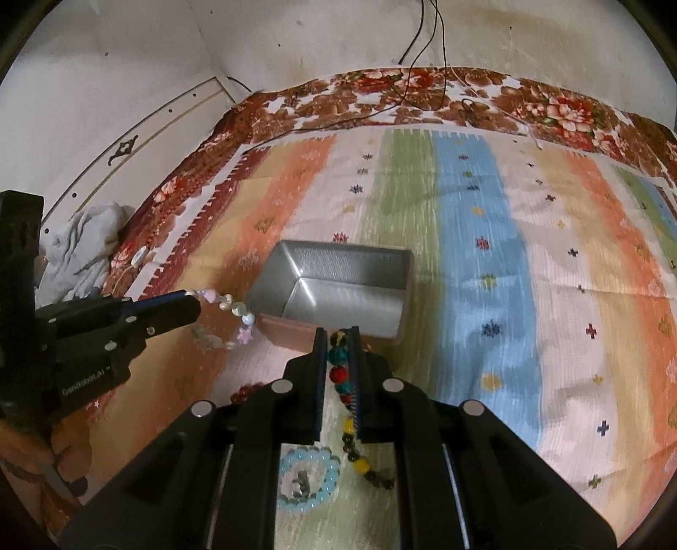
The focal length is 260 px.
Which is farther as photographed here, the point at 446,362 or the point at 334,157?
the point at 334,157

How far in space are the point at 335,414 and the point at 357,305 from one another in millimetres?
118

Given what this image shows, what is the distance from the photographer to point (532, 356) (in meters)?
0.19

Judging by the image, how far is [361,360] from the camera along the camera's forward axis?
94mm

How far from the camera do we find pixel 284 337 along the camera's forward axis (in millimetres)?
239

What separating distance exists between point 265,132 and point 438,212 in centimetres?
61.0

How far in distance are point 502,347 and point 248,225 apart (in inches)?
15.93

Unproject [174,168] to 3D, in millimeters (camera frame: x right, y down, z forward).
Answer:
(-595, -382, 751)

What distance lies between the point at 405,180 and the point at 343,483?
16.63 inches

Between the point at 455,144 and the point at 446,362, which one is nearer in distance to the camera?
the point at 446,362

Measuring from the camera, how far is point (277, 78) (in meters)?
0.86

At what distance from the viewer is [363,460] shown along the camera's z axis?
0.591ft

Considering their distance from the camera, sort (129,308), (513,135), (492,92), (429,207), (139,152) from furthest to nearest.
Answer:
1. (139,152)
2. (492,92)
3. (513,135)
4. (429,207)
5. (129,308)

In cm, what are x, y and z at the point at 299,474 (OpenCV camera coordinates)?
(-3.6, 18.2, 18.1)

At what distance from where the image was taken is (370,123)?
56.8 centimetres

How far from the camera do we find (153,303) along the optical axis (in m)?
0.13

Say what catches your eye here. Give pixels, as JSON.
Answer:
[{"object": "multicoloured bead bracelet", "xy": [337, 363]}, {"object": "grey cloth", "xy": [85, 249]}, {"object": "light blue bead ring", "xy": [309, 480]}]

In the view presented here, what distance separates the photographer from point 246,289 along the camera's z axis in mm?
332
